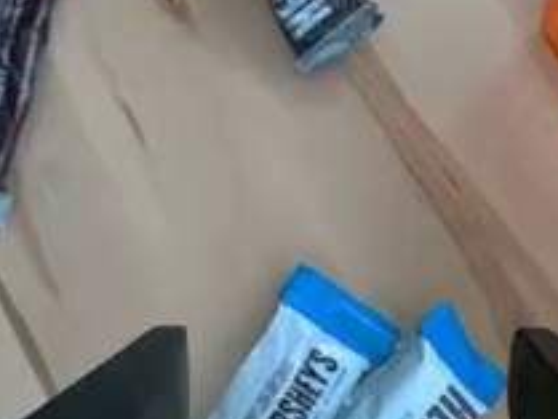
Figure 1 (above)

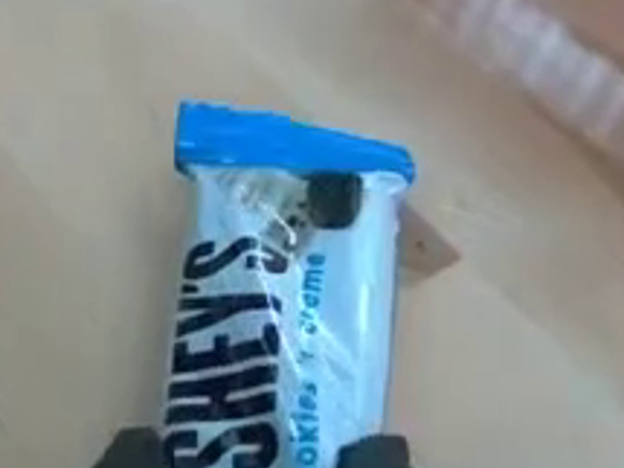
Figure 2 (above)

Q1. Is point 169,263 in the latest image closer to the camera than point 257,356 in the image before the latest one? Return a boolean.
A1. true

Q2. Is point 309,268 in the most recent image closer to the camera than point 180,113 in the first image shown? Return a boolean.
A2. true

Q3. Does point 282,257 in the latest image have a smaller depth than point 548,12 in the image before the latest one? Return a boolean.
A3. true

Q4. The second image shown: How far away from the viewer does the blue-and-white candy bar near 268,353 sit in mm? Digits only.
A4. 105

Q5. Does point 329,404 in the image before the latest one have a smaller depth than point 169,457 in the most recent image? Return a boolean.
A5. false

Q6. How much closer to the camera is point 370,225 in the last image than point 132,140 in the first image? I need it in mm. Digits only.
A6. 137

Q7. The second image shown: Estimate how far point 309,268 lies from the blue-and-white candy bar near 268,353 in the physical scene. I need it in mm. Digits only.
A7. 12

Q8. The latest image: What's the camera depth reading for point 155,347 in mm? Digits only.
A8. 130

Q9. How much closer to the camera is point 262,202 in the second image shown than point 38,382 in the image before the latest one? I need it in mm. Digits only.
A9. 119

